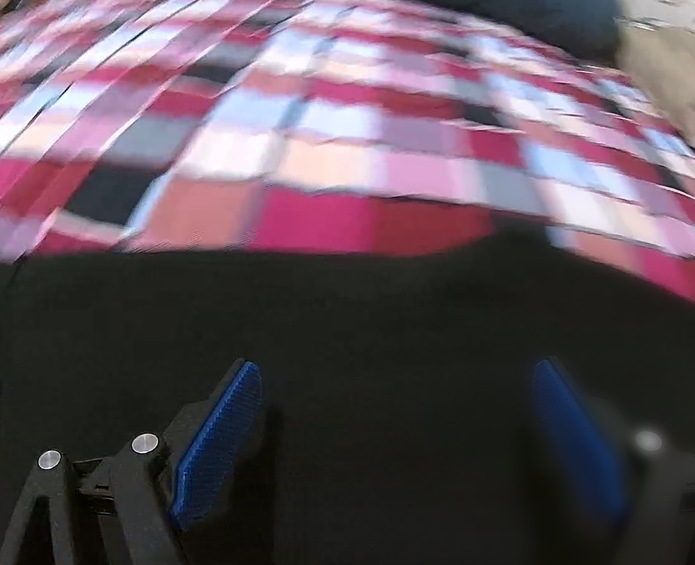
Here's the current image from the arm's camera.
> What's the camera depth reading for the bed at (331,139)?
around 280 millimetres
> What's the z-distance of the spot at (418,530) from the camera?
around 106 millimetres
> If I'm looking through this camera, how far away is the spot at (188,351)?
around 154 millimetres
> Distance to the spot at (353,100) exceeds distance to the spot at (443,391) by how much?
around 184 millimetres
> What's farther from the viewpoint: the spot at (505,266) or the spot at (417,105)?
the spot at (417,105)
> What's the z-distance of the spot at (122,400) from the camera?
around 137 millimetres
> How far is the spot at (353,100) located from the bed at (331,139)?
around 78 millimetres
